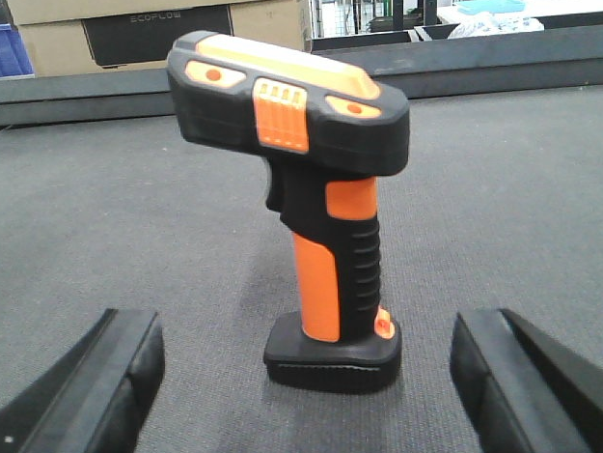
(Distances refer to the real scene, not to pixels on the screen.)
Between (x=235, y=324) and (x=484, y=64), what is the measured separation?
1.995ft

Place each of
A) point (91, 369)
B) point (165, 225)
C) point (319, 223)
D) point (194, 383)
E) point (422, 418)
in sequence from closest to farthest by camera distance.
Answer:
point (91, 369) → point (319, 223) → point (422, 418) → point (194, 383) → point (165, 225)

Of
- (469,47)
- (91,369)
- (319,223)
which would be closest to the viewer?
(91,369)

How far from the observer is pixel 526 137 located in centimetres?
57.2

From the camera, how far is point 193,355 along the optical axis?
302mm

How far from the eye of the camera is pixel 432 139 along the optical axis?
0.597 metres

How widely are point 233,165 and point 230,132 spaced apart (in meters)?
0.400

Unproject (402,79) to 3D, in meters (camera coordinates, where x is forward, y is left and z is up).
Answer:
(0.758, -0.162, 0.234)

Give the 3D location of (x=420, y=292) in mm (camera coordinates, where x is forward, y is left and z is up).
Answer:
(339, -84, -46)

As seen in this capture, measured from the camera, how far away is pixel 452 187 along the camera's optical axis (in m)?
0.476

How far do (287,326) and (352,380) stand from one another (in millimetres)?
49

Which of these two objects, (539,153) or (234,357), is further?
(539,153)

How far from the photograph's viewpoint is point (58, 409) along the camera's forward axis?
3.16 inches

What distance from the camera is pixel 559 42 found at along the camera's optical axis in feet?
2.314

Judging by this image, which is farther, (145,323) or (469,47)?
(469,47)

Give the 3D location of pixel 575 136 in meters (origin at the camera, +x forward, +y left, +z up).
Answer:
(0.556, -0.318, 0.105)

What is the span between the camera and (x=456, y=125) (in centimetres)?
63.3

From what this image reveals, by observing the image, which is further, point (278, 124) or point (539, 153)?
point (539, 153)

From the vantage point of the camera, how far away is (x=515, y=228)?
1.305 feet

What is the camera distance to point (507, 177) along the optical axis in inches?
19.06

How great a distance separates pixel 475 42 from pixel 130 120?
0.573 meters

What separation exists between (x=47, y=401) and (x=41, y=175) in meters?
0.624

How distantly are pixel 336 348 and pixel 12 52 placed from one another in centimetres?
167.8
